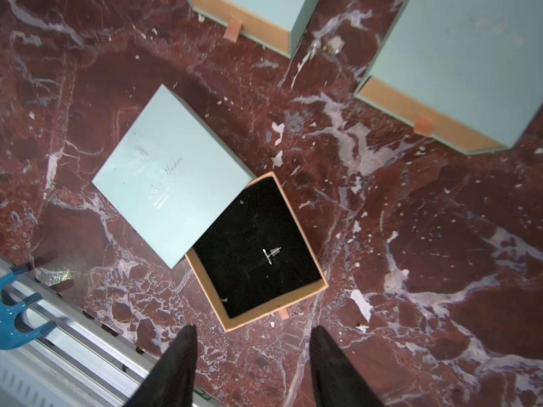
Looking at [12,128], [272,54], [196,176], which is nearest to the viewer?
[196,176]

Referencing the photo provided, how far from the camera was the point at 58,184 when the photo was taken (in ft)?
0.692

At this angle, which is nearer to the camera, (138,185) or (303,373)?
(138,185)

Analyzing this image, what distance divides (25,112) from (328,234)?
31.2 centimetres

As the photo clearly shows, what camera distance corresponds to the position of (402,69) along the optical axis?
0.146m

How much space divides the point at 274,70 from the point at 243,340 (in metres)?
0.223

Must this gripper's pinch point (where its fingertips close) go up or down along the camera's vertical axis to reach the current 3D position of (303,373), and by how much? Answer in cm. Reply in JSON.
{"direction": "down", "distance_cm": 9.3}

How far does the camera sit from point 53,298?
8.88 inches

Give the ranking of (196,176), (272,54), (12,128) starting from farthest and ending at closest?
(12,128) → (272,54) → (196,176)

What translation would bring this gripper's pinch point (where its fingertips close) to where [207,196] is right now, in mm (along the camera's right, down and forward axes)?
(-39, -56, 69)

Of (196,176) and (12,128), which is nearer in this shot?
(196,176)

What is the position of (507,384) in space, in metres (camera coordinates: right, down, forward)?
(0.186, 0.134, 0.199)

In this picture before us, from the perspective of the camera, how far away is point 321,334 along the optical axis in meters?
0.088

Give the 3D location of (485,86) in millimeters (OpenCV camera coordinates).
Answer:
(122, -63, 144)

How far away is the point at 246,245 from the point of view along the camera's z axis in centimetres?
18.4

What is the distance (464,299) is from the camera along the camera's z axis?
0.638 feet

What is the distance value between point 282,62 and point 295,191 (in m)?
0.097

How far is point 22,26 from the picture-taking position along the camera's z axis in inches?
7.79

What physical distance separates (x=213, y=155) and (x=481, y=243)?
0.211 meters

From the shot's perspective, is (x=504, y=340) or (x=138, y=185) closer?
(x=138, y=185)

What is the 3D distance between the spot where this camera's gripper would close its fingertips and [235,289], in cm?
9.6

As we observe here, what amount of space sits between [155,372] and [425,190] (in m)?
0.204

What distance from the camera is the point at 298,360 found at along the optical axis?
0.210 metres

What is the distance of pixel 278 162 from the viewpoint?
0.193 m

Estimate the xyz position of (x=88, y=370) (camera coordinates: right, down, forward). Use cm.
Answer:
(-19.9, 16.9, 23.1)

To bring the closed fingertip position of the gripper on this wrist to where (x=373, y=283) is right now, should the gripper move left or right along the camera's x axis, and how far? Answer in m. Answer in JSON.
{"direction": "right", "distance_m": 0.091}

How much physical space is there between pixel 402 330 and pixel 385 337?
0.015 m
